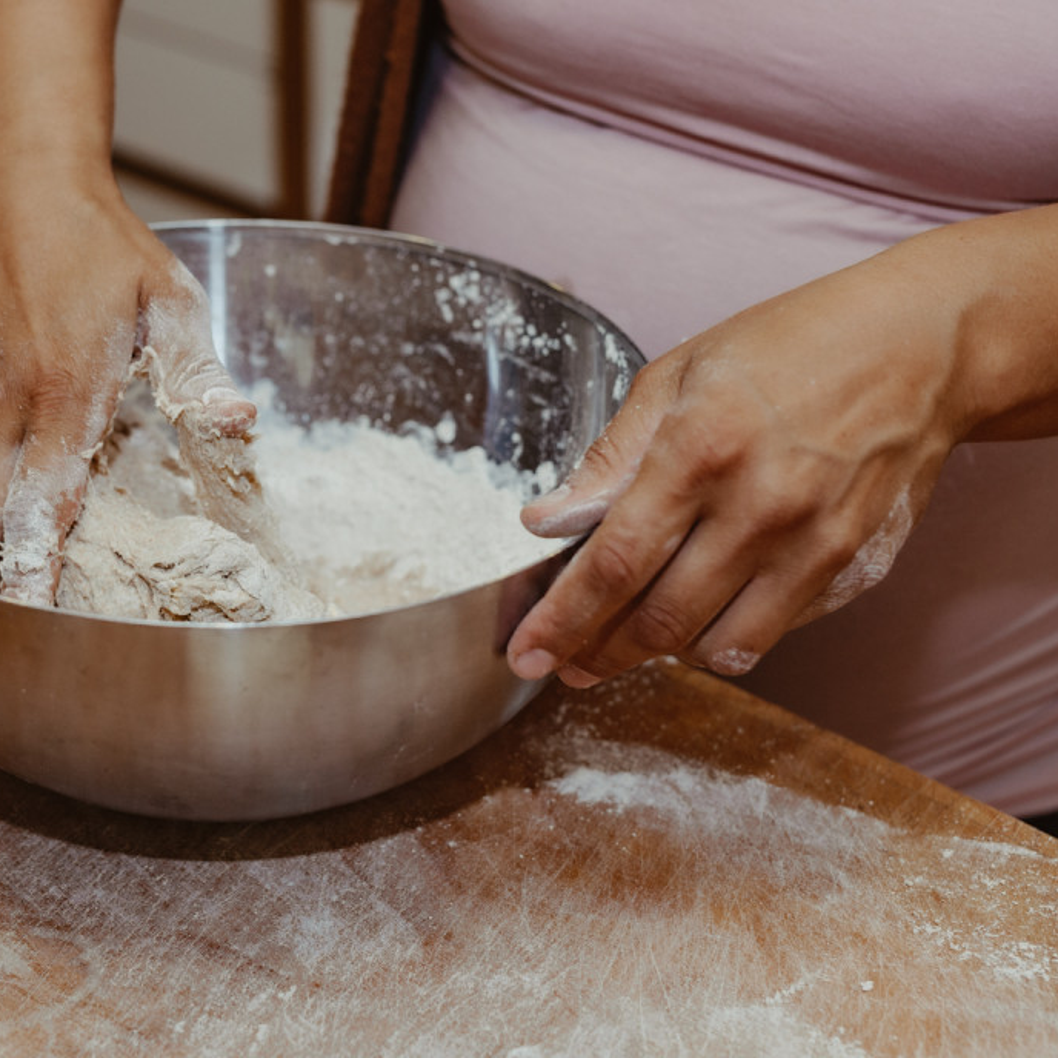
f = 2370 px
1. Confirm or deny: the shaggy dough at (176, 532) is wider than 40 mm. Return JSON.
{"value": true}
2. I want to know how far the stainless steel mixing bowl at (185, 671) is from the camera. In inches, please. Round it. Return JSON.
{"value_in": 29}
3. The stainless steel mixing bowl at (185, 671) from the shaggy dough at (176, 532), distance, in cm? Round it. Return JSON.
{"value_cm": 12}
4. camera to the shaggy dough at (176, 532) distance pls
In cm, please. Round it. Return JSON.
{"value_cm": 84}
